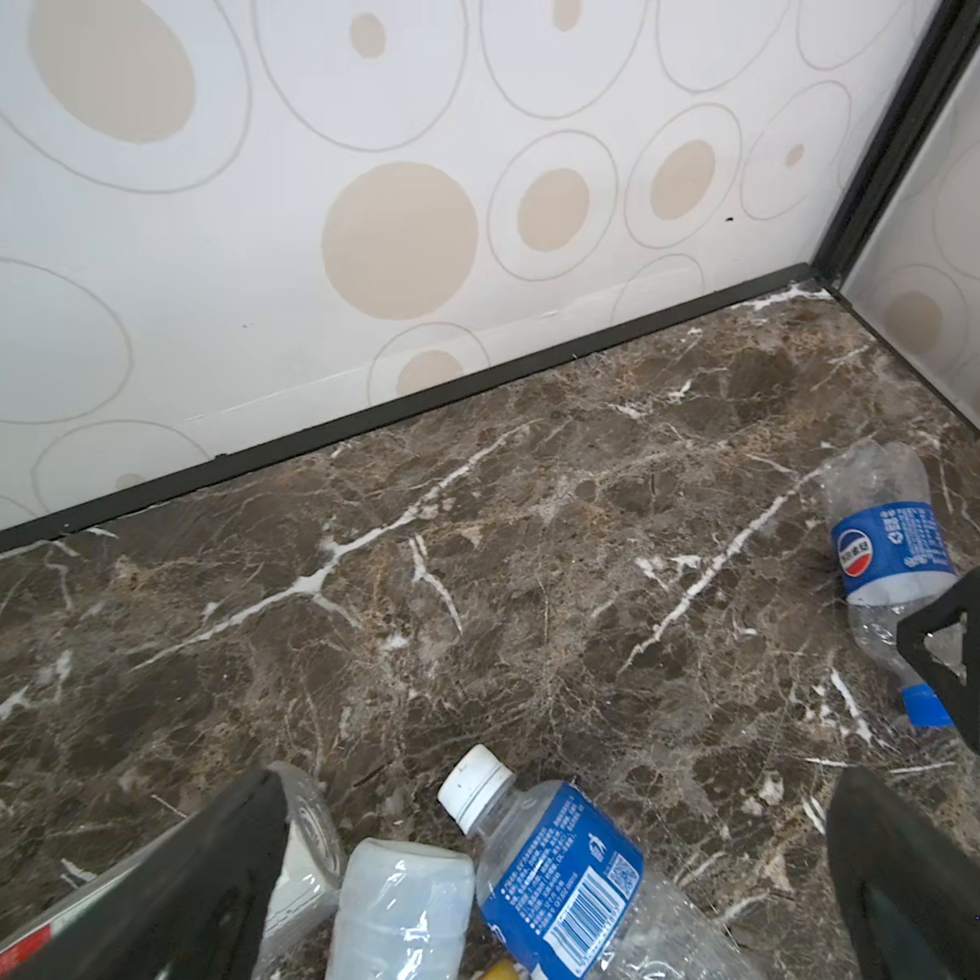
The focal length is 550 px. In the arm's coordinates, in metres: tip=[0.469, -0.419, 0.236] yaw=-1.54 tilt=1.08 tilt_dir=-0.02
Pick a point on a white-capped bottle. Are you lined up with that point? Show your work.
White-capped bottle: pixel (556, 883)
Spot straight below the gripper: (520, 859)
Offset right in the image: about 0.015 m
Offset up in the image: about -0.007 m
Image right, in the arm's axes = (cos(yaw), sin(yaw)) = (cos(-1.54), sin(-1.54)) = (0.031, -1.000)
Image up, in the arm's axes = (-sin(yaw), cos(yaw)) = (1.000, 0.031)
Move = offset right * image right + offset up * image up = 0.015 * (0.031, -1.000) + (-0.007) * (1.000, 0.031) = (-0.007, -0.015) m
Target = tip + move = (0.469, -0.419) + (-0.007, -0.015) = (0.462, -0.434) m
Distance to move = sqrt((-0.007)^2 + (-0.015)^2) = 0.017 m
Lined up (within 0.02 m)? 0.017 < 0.02, so yes
